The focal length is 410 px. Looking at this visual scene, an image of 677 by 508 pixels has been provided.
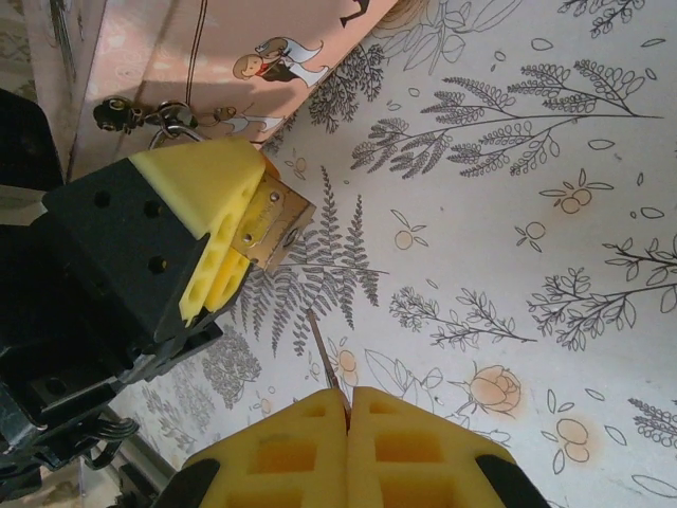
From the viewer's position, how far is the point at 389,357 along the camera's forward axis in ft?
0.585

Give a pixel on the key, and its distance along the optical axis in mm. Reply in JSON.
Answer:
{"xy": [318, 336], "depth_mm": 207}

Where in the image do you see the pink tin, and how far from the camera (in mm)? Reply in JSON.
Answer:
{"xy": [201, 64], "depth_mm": 143}

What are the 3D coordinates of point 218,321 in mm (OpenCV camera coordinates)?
(-84, 46, 281)

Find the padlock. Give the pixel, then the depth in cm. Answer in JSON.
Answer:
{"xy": [273, 223], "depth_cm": 14.5}

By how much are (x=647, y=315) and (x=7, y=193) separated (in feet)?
0.718

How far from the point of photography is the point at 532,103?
130 millimetres

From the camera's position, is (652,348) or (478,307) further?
(478,307)

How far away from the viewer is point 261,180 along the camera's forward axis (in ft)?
0.484

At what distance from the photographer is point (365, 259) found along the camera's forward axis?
0.184 meters

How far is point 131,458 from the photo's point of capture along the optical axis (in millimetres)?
439

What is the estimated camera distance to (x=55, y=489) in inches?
23.05

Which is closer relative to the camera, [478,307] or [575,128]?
[575,128]

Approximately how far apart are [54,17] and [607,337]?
24.7 cm

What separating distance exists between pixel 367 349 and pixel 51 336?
11.9cm

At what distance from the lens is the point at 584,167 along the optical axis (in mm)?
121

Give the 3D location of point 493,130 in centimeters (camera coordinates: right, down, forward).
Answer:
(5.2, -4.2, 14.0)

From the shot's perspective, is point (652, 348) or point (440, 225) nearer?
point (652, 348)

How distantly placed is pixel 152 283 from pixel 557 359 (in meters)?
0.130

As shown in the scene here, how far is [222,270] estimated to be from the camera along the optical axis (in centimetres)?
15.6
